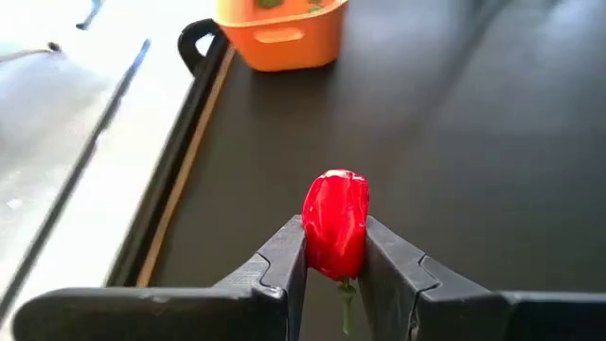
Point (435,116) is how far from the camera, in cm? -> 29.9 cm
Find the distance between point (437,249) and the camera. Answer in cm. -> 24.3 cm
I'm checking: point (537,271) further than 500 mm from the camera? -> nope
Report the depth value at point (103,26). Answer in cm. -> 222.4 cm
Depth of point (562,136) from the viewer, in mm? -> 264 mm
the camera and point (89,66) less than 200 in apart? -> yep
